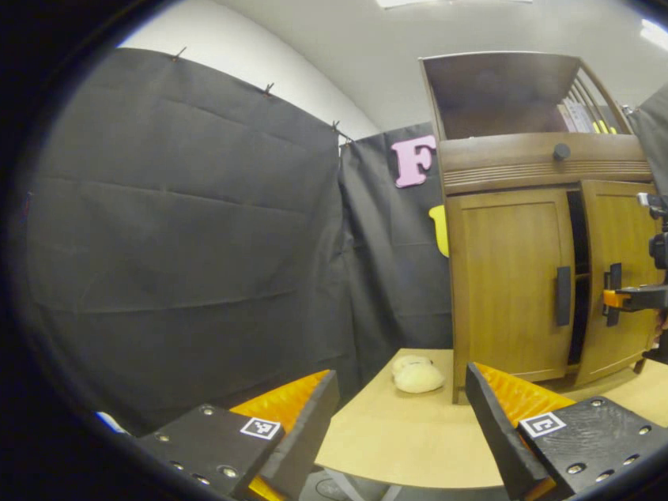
Depth to the surface at (x=332, y=182), please. Give it in metres. No need to be exact. Answer in JSON. -> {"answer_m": 1.5}
Determine whether the surface at (x=531, y=291) or the surface at (x=303, y=163) is closer to the camera. Answer in JSON. -> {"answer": "surface at (x=531, y=291)"}
Need the closer of the surface at (x=434, y=294) and the surface at (x=350, y=257) to the camera. Answer in JSON. -> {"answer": "surface at (x=434, y=294)"}
